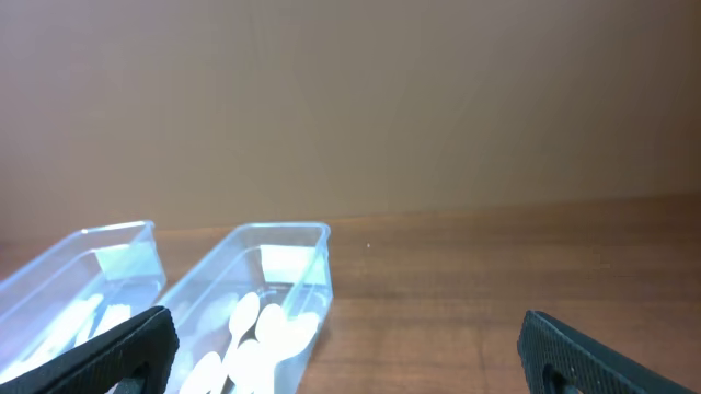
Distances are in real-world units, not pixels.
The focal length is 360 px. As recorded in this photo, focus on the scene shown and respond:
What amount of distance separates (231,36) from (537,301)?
1.839 ft

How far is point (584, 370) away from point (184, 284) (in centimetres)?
38.8

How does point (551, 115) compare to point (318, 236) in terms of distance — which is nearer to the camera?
point (318, 236)

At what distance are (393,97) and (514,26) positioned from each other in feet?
0.636

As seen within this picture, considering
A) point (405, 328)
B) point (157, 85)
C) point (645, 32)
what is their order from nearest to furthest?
1. point (405, 328)
2. point (645, 32)
3. point (157, 85)

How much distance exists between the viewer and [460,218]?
1.980 ft

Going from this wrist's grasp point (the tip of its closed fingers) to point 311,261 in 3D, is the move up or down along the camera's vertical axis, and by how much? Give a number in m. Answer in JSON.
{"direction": "down", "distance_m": 0.034}

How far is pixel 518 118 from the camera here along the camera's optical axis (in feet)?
1.818

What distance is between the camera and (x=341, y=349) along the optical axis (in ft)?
1.248

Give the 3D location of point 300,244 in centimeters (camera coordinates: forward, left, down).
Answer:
(45.1, 5.9, 6.2)

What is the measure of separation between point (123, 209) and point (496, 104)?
2.427ft

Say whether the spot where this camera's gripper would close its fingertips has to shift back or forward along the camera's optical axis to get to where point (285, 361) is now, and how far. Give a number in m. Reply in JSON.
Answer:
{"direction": "forward", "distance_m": 0.248}

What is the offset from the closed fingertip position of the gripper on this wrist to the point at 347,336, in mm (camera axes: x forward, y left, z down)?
(303, -1, 123)

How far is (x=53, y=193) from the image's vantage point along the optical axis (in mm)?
734

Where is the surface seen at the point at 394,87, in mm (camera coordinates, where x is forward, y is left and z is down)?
(555, -75, -170)

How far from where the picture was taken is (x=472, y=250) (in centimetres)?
51.5

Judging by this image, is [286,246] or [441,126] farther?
[441,126]

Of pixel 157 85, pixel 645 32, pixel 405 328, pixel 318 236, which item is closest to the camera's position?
pixel 405 328

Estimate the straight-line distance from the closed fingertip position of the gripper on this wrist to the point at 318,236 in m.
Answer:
0.346

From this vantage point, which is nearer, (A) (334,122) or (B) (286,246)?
(B) (286,246)

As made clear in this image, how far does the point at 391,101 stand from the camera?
0.565m

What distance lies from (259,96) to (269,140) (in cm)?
7.6

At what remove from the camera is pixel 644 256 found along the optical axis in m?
0.449

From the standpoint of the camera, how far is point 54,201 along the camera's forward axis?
74.4 centimetres

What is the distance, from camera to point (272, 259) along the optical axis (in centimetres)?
47.3

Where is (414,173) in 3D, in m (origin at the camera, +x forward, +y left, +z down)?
(0.616, -0.117, -0.039)

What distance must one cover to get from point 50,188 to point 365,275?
27.31 inches
